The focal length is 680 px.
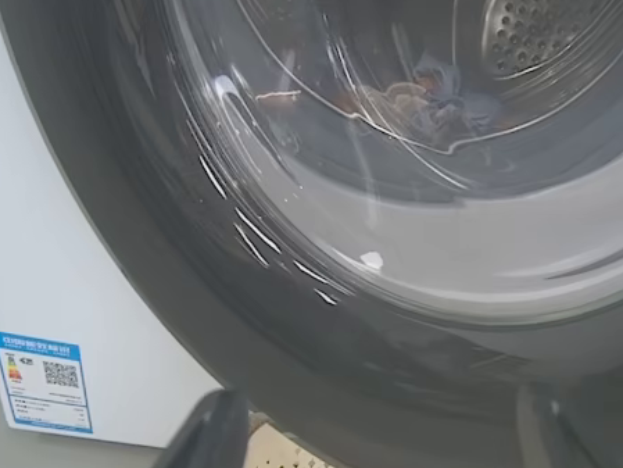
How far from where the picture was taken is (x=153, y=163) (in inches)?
15.68

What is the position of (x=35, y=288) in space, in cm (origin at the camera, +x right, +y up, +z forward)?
(-19.2, -4.0, 50.6)

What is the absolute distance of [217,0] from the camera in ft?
1.255

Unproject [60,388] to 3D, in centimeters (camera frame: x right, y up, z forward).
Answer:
(-19.7, -12.4, 56.1)

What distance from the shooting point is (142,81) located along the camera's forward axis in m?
0.383

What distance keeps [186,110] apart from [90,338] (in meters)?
0.221

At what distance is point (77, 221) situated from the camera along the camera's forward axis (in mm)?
467

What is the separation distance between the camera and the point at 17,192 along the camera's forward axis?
460 millimetres

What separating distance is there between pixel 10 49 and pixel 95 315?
205 mm

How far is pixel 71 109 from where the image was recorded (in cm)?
38.7

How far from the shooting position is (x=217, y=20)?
383 millimetres

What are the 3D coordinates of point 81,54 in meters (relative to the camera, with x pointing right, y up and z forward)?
(-0.116, 0.091, 0.373)

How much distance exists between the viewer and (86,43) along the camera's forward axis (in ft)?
1.215

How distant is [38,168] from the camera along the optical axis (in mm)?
448
